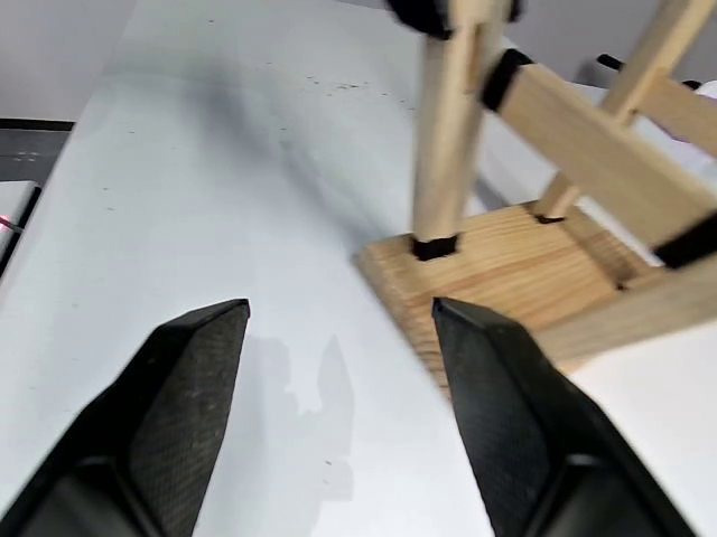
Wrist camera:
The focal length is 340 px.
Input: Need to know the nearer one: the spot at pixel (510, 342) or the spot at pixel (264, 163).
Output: The spot at pixel (510, 342)
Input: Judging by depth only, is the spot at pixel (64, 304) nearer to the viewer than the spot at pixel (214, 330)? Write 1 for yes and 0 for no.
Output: 0
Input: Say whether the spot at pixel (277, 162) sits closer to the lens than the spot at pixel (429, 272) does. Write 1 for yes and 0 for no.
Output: 0
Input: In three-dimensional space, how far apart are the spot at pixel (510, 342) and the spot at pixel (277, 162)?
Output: Roughly 26.8 cm
